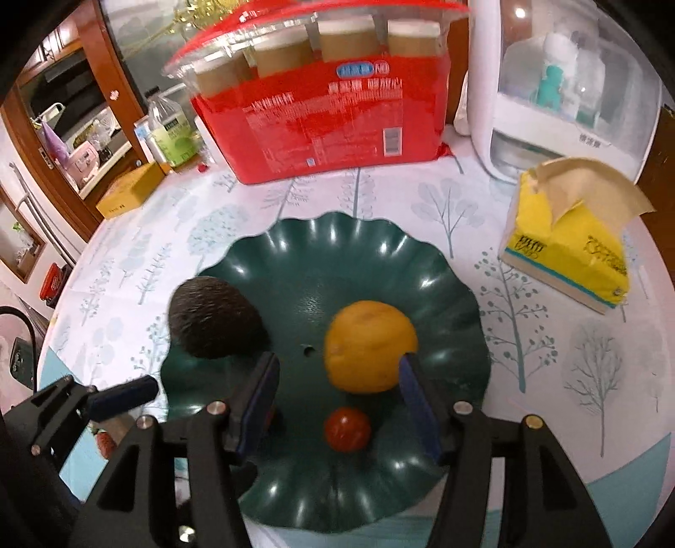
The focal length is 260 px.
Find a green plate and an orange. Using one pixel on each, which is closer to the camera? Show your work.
Green plate: at (301, 271), depth ≈ 21.5 cm
Orange: at (369, 335), depth ≈ 12.9 cm
Compare the depths: 12.9 < 21.5
Answer: orange
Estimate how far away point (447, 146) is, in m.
0.29
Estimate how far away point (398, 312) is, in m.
0.14
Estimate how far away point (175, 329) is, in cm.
15.3
